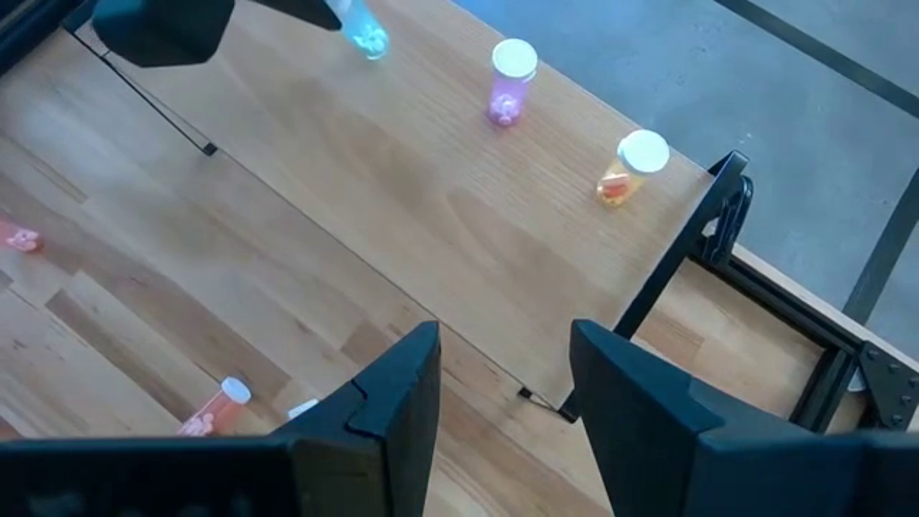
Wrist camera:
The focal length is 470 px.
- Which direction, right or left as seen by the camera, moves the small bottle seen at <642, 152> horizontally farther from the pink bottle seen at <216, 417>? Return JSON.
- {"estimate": "right"}
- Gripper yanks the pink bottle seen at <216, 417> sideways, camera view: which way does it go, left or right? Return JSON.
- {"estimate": "right"}
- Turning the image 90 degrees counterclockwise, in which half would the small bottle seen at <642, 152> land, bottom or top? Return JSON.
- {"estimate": "top"}
